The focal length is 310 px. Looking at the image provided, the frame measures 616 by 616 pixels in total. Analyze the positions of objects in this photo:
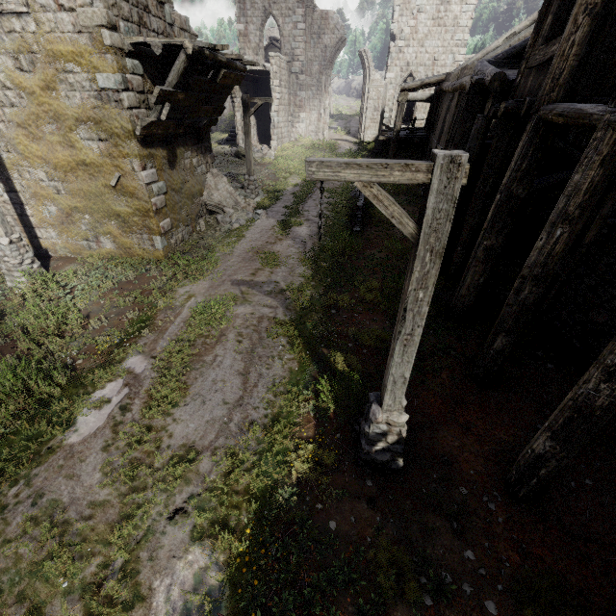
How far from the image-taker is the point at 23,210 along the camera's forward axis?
1098 centimetres

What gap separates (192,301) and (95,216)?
17.4 ft

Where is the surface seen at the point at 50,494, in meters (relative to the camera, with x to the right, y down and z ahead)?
(-3.98, 2.88, 4.76)

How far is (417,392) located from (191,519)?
4.73m

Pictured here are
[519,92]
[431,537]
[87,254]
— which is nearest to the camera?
[431,537]

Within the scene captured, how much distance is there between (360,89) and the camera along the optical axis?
66312 mm

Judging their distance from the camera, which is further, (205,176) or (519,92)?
(205,176)

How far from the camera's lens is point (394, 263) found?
1143 centimetres

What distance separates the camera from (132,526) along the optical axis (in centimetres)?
441

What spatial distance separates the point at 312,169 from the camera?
10.2ft

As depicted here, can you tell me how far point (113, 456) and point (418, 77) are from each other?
109 ft

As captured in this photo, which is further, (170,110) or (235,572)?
(170,110)

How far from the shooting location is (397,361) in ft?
13.8

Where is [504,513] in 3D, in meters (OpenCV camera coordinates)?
(3.01, 3.14, 4.71)

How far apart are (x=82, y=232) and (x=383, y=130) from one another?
66.3ft

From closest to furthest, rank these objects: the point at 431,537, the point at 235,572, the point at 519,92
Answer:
the point at 235,572
the point at 431,537
the point at 519,92

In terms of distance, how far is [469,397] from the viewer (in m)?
6.52

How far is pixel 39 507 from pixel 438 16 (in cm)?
3536

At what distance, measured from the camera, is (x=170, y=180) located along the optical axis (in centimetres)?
1139

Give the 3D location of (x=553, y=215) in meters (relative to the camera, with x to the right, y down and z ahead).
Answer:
(3.86, -1.46, 4.83)

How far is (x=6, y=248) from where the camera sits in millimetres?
9727

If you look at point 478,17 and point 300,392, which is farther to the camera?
point 478,17

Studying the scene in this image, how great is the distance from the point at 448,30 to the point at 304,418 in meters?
32.4
